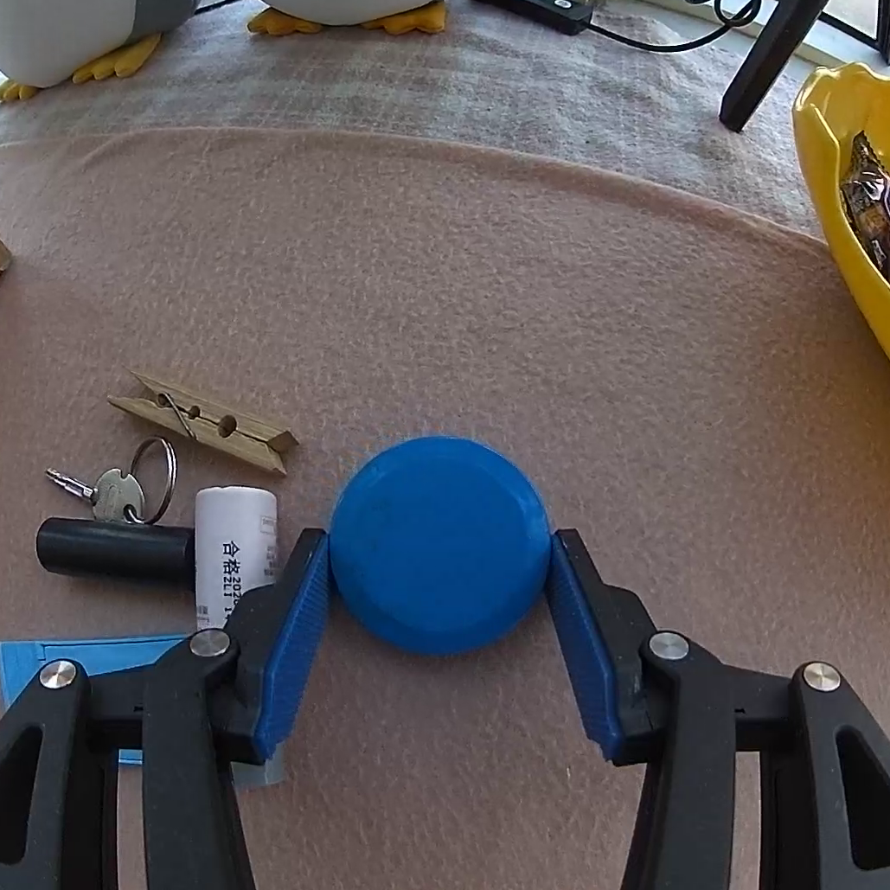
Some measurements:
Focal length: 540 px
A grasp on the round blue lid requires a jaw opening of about 4.7 centimetres.
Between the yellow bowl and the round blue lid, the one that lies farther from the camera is the yellow bowl.
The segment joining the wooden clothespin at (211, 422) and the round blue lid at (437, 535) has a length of 6.5 centimetres.
